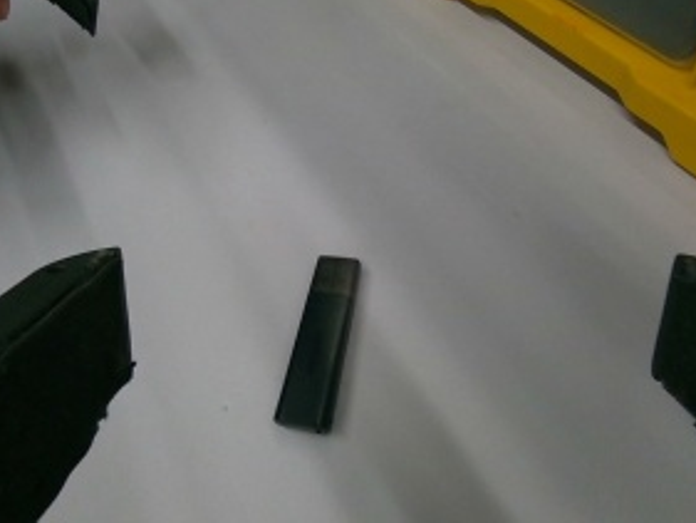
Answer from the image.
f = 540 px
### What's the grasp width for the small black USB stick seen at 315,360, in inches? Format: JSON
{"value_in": 0.7}

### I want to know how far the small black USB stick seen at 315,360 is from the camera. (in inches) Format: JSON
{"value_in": 6.9}

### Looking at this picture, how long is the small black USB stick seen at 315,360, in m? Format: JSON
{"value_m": 0.060}

